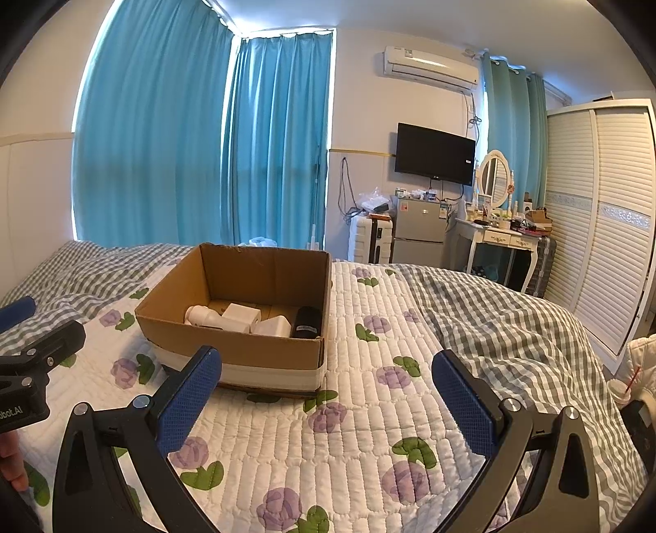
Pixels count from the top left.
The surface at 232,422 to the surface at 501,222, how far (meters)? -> Roughly 2.21 m.
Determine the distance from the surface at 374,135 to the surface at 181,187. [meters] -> Roughly 1.56 m.
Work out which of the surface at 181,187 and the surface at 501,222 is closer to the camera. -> The surface at 181,187.
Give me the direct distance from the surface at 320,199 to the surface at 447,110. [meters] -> Roughly 1.45 m.
